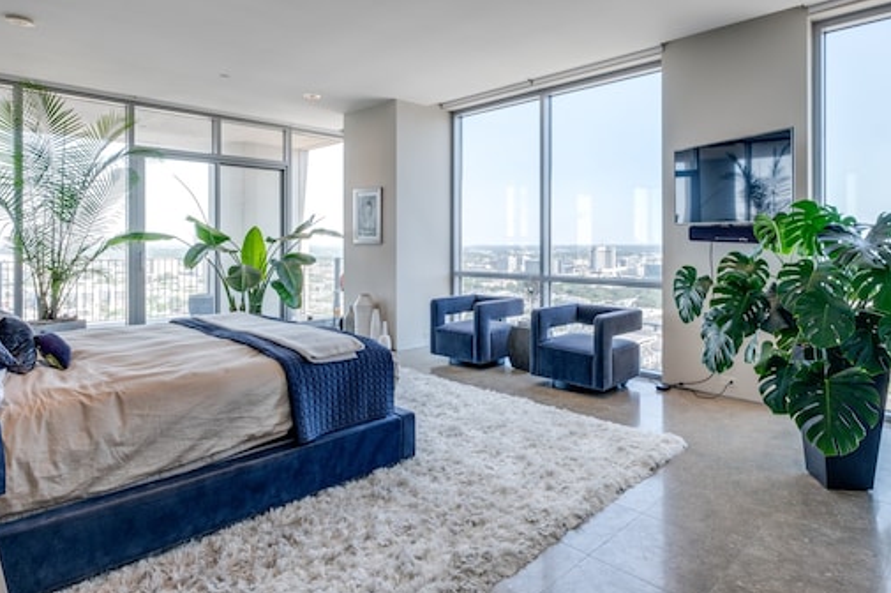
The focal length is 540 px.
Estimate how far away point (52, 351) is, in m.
2.521
